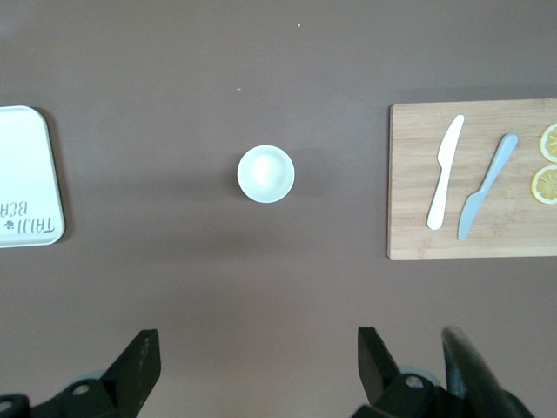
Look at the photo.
Do you know how far the fingertips are from the white plastic knife seen at (446, 156) in millimeters? A rough figure will do.
Answer: 444
